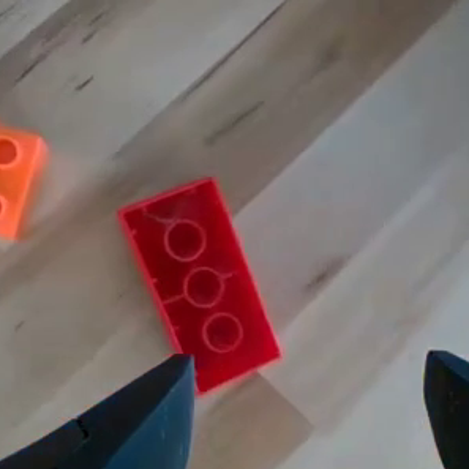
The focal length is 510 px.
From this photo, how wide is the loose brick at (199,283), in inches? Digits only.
1.3
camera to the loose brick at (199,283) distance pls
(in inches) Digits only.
6.6
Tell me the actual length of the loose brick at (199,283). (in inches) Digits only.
2.5
